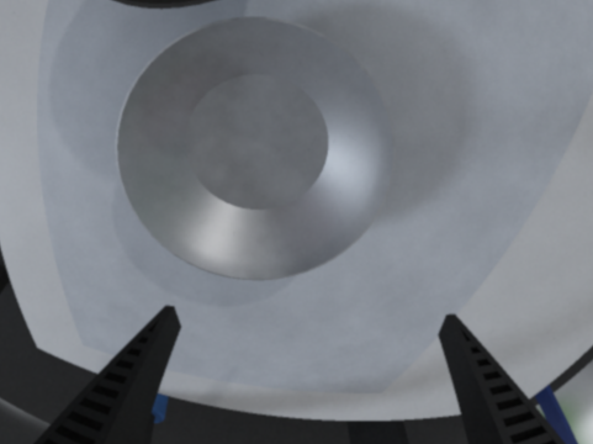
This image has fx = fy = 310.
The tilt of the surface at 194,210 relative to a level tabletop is 47 deg.
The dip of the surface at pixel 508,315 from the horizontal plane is 0 deg.
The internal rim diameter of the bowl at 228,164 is 13 centimetres.
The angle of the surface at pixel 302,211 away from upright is 44 deg.
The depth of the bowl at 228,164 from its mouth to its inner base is 3 centimetres.
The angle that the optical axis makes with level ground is 57 deg.
